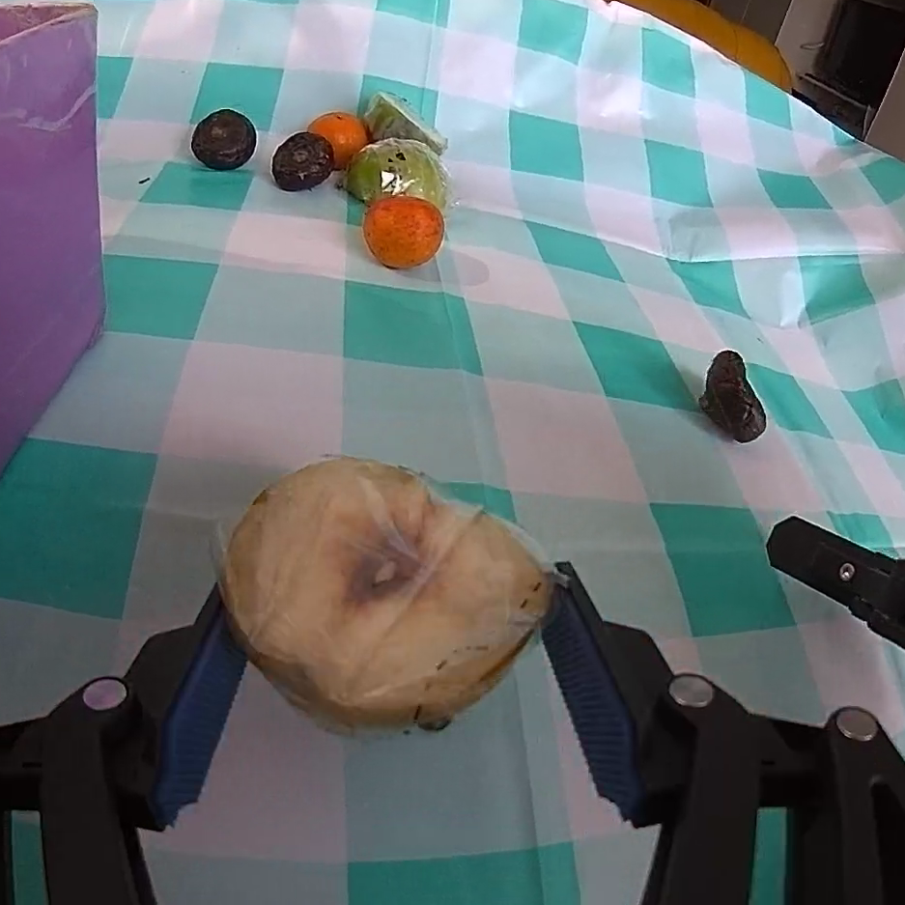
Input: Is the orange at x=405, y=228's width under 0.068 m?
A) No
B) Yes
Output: B
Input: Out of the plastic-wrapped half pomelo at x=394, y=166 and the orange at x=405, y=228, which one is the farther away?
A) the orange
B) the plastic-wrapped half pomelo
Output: B
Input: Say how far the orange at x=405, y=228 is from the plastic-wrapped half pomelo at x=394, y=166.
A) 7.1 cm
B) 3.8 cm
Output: A
